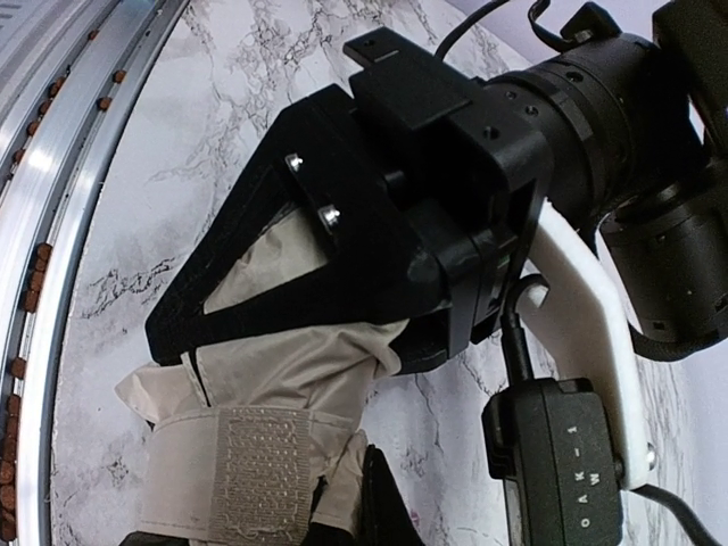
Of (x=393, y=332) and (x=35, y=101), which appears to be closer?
(x=393, y=332)

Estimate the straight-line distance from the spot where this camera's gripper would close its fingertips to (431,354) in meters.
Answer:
0.039

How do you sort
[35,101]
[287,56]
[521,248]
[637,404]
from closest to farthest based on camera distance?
[637,404] < [521,248] < [35,101] < [287,56]

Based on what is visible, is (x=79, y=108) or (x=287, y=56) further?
(x=287, y=56)

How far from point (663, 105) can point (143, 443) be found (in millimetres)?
215

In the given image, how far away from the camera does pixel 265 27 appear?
22.9 centimetres

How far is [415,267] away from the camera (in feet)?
0.251

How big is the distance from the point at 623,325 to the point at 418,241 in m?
0.049

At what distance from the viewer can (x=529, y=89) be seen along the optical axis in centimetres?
9.7

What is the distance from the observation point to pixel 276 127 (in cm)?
10.4

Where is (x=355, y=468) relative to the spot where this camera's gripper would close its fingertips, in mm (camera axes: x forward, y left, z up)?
(-12, 1, 7)

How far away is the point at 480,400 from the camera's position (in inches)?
7.74

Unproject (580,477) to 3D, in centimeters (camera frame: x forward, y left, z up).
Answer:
(6.0, -4.4, -4.0)

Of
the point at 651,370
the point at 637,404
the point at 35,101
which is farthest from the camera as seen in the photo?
the point at 651,370

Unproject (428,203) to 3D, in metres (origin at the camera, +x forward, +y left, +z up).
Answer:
(0.082, -0.016, 0.014)

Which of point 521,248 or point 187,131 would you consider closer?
point 521,248

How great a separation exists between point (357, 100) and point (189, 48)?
6.40 inches

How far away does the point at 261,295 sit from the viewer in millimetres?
95

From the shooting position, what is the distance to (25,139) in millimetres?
123

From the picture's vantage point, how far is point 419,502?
0.154 m

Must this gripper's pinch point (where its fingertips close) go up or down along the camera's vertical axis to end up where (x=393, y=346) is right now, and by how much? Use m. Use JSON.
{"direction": "up", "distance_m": 0.030}

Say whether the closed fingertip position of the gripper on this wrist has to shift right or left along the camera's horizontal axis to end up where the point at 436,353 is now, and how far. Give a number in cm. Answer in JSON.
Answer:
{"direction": "right", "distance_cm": 2.3}

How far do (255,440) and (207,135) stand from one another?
14.7 cm

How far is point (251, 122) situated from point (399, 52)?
126 mm

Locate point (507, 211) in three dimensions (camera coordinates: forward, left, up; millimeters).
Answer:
(79, -33, 13)

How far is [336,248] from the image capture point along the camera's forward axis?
88 mm

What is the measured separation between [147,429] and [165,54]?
0.618 feet
